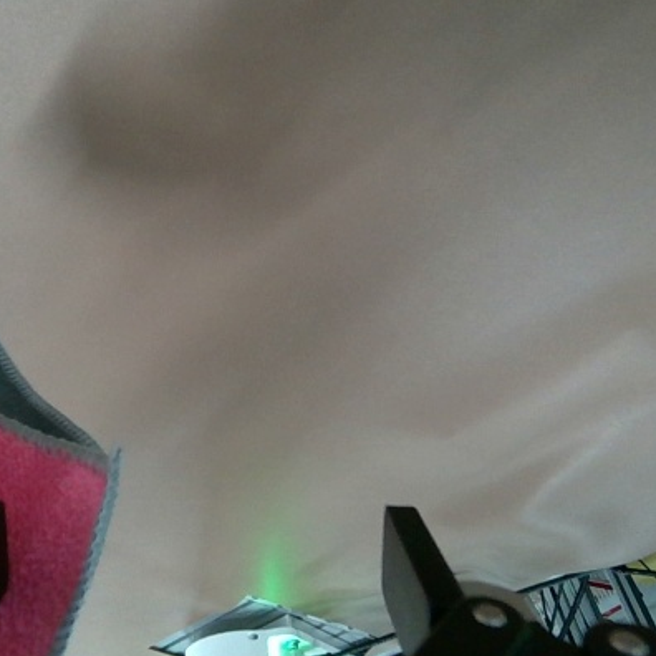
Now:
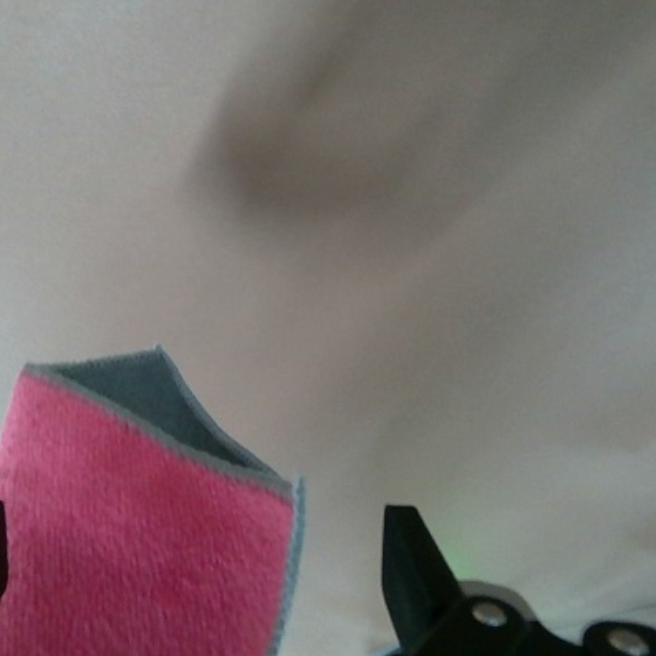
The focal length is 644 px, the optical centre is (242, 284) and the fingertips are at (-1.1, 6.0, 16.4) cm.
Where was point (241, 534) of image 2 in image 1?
[47, 504]
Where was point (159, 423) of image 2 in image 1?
out of view
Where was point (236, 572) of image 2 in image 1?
[36, 543]
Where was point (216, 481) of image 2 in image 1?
[24, 449]
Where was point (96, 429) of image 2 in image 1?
out of view
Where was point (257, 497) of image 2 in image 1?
[68, 467]
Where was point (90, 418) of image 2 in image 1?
out of view
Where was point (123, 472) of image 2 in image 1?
out of view
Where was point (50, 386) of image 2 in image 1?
out of view
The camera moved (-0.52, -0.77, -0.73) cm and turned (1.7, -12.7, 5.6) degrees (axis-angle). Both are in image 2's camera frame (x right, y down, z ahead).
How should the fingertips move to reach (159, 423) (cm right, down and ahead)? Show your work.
Same point in image 1: out of view, so can't triangulate
Depth ≈ 20.6 cm
Right of the camera = (x - centre x) × depth / focal length = (159 - 242) × 20.6 / 644 = -2.7 cm
Down from the camera = (y - centre y) × depth / focal length = (423 - 284) × 20.6 / 644 = 4.4 cm
From the fingertips = (right, down, depth) - fingertips = (-2.7, 4.4, 20.6) - (-1.1, 6.0, 16.4) = (-1.6, -1.6, 4.2) cm
If I closed now, would that point be between the fingertips? no
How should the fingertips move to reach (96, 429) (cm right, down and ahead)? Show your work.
Same point in image 1: out of view, so can't triangulate
Depth ≈ 19.0 cm
Right of the camera = (x - centre x) × depth / focal length = (96 - 242) × 19.0 / 644 = -4.3 cm
Down from the camera = (y - centre y) × depth / focal length = (429 - 284) × 19.0 / 644 = 4.3 cm
From the fingertips = (right, down, depth) - fingertips = (-4.3, 4.3, 19.0) - (-1.1, 6.0, 16.4) = (-3.2, -1.7, 2.6) cm
If I closed now, would that point be between the fingertips? no
